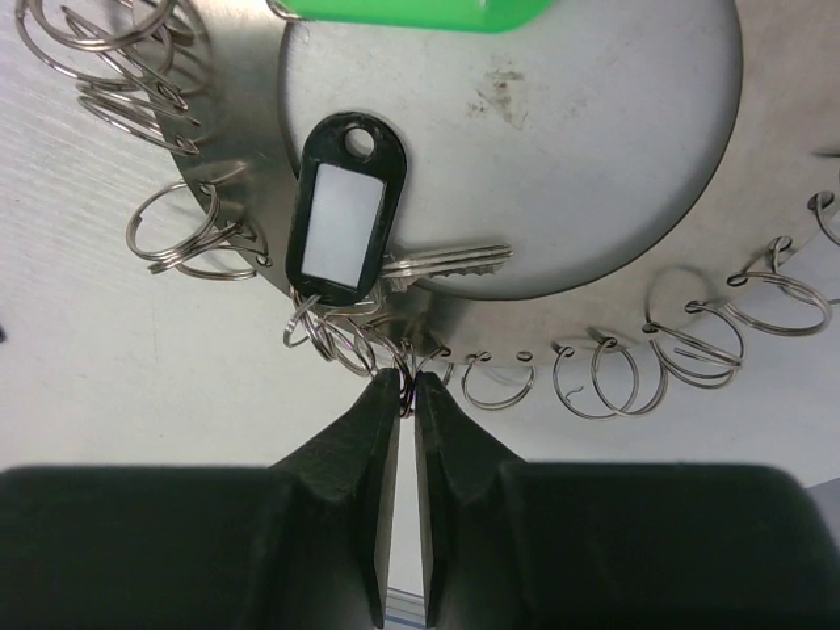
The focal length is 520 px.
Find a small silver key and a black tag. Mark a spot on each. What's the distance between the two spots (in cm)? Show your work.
Small silver key: pixel (456, 261), depth ≈ 12.7 cm
Black tag: pixel (360, 189), depth ≈ 11.3 cm
Gap across the image ≈ 2.6 cm
Depth gap = 12.7 - 11.3 = 1.4 cm
Distance = √(gap across the image² + depth gap²) = √(2.6² + 1.4²) = 3.0 cm
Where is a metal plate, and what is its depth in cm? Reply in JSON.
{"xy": [754, 202], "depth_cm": 10.3}
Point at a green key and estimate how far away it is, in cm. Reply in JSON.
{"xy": [488, 22], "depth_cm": 8.4}
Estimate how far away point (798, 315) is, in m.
0.126
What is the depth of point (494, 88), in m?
0.097
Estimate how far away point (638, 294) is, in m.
0.125
